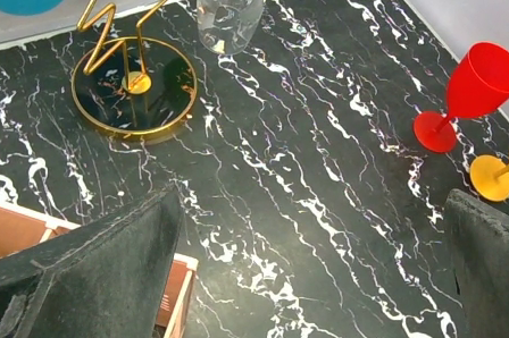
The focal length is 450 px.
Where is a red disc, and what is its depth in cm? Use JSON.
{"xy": [441, 141], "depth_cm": 70.0}
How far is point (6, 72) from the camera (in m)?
0.56
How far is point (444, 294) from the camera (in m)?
0.58
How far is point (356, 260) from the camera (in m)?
0.57
